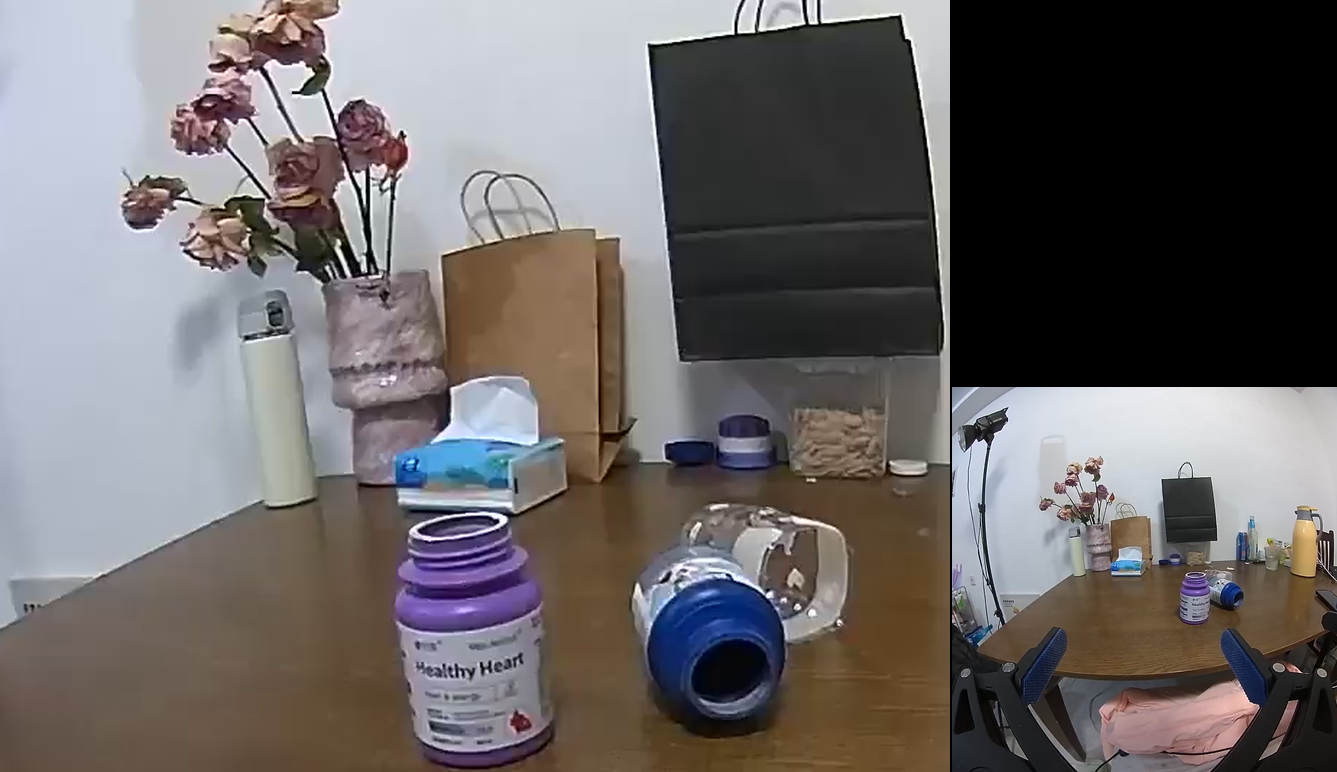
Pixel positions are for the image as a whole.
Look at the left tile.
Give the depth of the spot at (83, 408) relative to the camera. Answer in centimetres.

~136.0 cm

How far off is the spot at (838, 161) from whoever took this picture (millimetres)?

~763 mm

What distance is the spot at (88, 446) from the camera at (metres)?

~1.367 m

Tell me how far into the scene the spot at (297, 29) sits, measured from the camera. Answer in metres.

~0.779 m

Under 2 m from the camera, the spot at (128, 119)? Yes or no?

yes

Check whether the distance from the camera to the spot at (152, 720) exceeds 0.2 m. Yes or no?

yes

